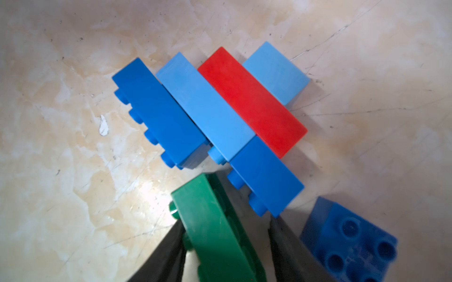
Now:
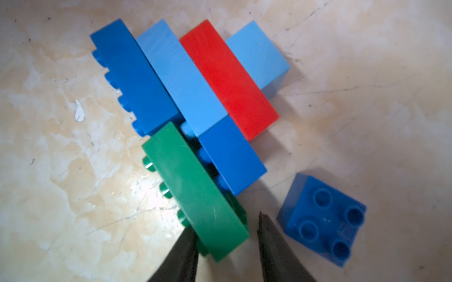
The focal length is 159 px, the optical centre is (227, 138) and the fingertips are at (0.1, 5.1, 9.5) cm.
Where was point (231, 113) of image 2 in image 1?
[259, 132]
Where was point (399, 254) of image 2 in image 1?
out of view
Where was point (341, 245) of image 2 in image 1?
[371, 281]
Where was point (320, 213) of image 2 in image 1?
[348, 244]
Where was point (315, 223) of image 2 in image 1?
[342, 255]
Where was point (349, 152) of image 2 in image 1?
[374, 177]
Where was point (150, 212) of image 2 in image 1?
[167, 229]
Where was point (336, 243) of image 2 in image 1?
[365, 279]
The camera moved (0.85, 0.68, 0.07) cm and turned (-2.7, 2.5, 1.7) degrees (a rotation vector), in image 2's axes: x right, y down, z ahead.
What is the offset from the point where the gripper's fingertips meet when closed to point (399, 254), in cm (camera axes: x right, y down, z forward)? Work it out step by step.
Same point in image 1: out of view, so can't triangulate
Depth by eye: about 9.4 cm
Right of the camera: about 10.2 cm
Down from the camera: about 6.4 cm
From the fingertips = (right, down, depth) - fingertips = (10.2, 6.4, 9.4) - (0.1, 5.1, 9.5) = (10.1, 1.3, -0.1) cm
Is that point where the fingertips would close? no
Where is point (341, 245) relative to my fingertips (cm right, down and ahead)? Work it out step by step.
Same point in image 1: (371, 281)
Lens distortion: small
With the camera's turn undone = (371, 281) rotated by (2.7, -2.5, -1.7) degrees = (357, 259)
Disparity in x = 357 - 341 = 16 px
Pixels from centre = 357 - 227 = 130 px
Depth = (focal length * move right - pixels from centre * move ahead) / disparity = (159 * 0.85 - 130 * 0.07) / 16 = (135.15 - 9.1) / 16 = 126.05 / 16 = 7.9 cm
Right of the camera: about 5.7 cm
Down from the camera: about 5.0 cm
From the fingertips = (right, down, depth) - fingertips = (5.7, 5.0, 7.9) - (0.1, 5.1, 9.5) = (5.6, -0.1, -1.6) cm
Is that point where the fingertips would close? no
